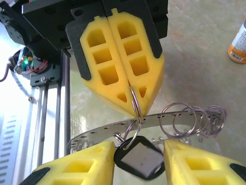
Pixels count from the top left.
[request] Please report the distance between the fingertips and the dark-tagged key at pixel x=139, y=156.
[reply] 0.4 centimetres
